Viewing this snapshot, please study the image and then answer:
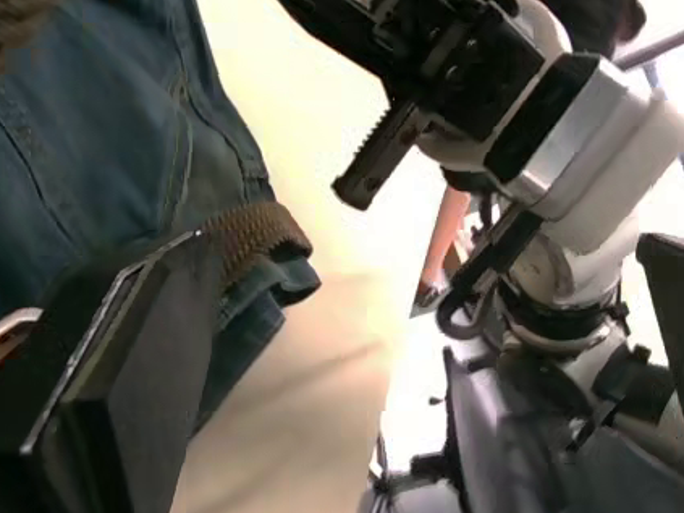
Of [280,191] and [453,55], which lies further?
[280,191]

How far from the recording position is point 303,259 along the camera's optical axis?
0.333m

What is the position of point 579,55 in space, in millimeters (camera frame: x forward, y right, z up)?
(166, 64, 54)

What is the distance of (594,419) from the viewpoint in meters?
0.369

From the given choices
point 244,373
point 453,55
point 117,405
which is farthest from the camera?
point 244,373

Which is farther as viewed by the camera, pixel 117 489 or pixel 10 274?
pixel 10 274

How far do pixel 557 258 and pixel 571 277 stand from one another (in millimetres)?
12

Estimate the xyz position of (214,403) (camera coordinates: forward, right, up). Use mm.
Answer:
(275, -53, -61)

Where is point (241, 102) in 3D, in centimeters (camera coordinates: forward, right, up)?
(39.0, -6.1, 9.3)

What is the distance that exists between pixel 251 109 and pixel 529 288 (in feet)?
0.657

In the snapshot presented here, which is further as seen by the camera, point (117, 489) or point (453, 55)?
point (453, 55)

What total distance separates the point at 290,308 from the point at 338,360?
4.3cm

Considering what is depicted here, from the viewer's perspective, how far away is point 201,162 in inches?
12.73

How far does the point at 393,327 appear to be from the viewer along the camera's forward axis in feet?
1.375

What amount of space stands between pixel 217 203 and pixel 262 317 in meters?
0.070

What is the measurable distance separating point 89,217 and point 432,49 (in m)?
0.155

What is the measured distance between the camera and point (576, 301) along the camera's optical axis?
31.2cm

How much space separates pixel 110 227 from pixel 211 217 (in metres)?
0.057

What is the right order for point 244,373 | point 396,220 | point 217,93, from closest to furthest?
point 244,373
point 217,93
point 396,220

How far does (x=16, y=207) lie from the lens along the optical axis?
233 mm

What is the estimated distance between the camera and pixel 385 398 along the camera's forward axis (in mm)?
382

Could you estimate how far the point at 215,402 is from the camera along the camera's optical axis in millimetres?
276

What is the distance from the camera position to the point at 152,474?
0.246 feet
